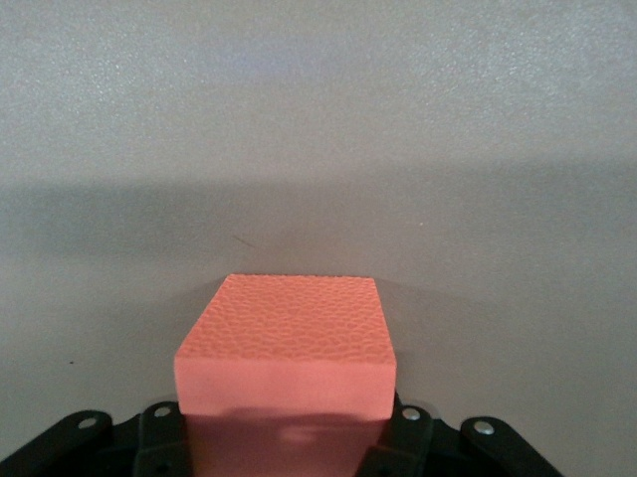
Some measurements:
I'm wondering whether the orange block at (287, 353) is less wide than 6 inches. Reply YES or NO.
YES.
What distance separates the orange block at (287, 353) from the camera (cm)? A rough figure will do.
10 centimetres.
